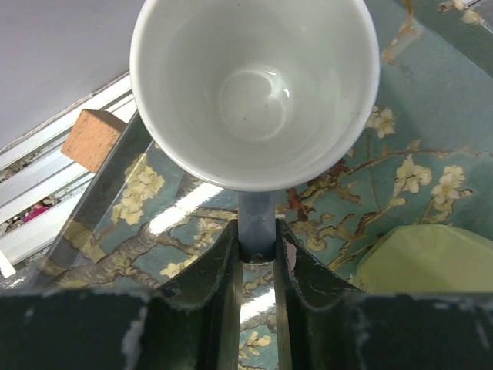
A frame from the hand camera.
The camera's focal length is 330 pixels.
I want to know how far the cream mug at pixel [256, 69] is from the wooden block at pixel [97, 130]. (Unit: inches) 4.3 inches.
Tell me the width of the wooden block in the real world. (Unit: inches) 1.0 inches.
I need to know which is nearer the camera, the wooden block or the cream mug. The cream mug.
